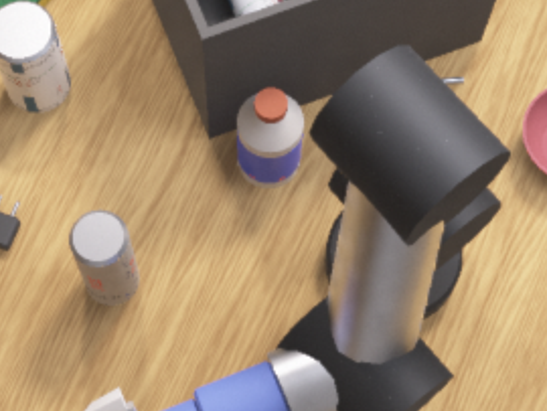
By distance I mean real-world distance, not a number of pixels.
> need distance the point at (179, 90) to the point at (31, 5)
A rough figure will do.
0.2 m
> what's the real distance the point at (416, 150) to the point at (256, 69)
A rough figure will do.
0.3 m
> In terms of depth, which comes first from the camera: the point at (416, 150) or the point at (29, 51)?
the point at (416, 150)
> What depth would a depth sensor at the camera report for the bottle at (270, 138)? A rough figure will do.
1.2 m
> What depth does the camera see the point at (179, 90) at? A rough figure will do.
1.4 m
